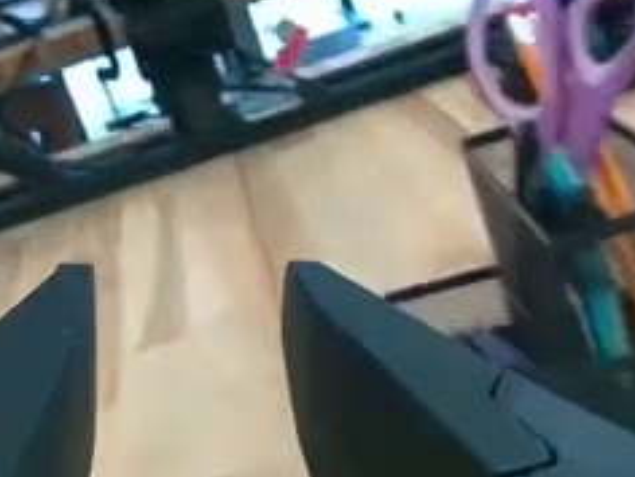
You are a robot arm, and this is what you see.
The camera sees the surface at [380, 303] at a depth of 9.8 cm.
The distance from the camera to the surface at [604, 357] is 33.2 cm.
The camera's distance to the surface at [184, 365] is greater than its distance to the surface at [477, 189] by 8.6 cm.
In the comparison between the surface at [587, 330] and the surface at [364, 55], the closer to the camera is the surface at [587, 330].
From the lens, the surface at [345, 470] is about 9.1 cm away.
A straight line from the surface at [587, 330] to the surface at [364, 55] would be 56.2 cm long.
